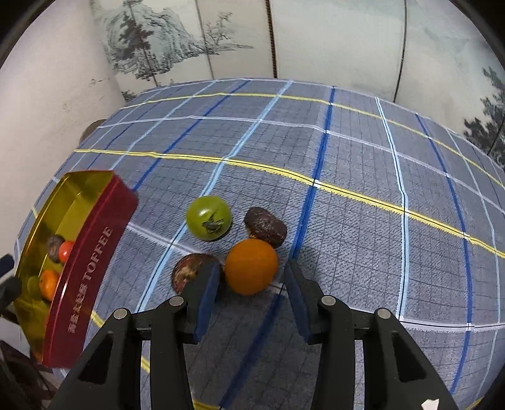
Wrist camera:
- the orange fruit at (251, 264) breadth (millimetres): 32
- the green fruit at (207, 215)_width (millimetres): 36
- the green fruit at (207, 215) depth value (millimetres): 143
